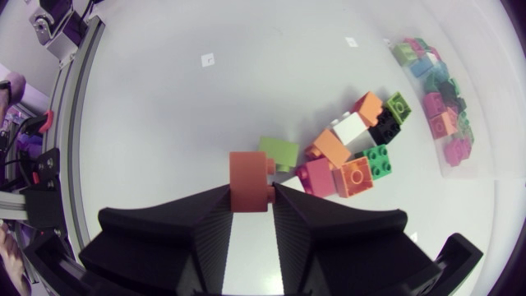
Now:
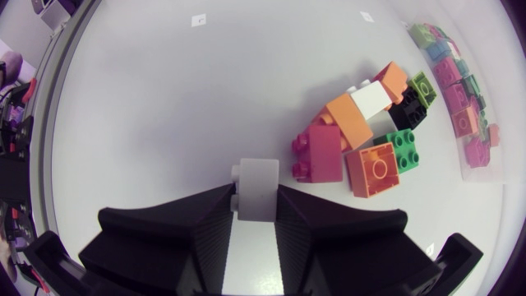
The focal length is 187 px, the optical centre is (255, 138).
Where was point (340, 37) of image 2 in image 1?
[328, 68]
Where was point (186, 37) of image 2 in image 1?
[200, 77]
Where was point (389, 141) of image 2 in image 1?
[365, 155]
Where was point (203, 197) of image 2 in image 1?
on the gripper
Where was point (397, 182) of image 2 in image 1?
[371, 186]
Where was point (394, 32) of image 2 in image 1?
[376, 53]
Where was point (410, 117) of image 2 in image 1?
[384, 134]
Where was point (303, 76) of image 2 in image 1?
[298, 109]
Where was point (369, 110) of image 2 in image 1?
[348, 137]
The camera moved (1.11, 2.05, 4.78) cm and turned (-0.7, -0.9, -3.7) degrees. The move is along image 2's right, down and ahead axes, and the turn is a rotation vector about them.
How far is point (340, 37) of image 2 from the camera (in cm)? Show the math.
Match in image 1: (328, 68)
Lens distortion: too large to triangulate
Depth by eye ≈ 15.3 cm
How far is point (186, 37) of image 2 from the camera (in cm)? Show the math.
Match in image 1: (200, 77)
Lens distortion: too large to triangulate
Depth by eye ≈ 15.2 cm
